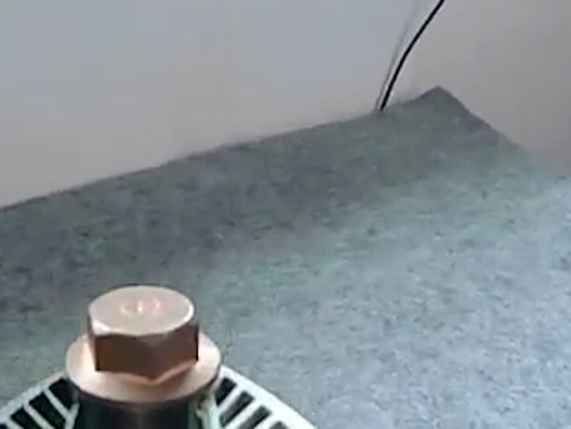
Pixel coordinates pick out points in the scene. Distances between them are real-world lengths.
Judging from the image, how far is pixel (155, 237) from pixel (237, 333)?
=> The distance is about 8.1 cm.
Find the depth of pixel (470, 382).
=> It's 43.8 cm away.
Please tell me the depth of pixel (271, 71) as seen from the camera.
=> 59.6 cm, roughly.
does pixel (155, 237) sit further than 90 cm away from the lens
(Y/N)
=> N
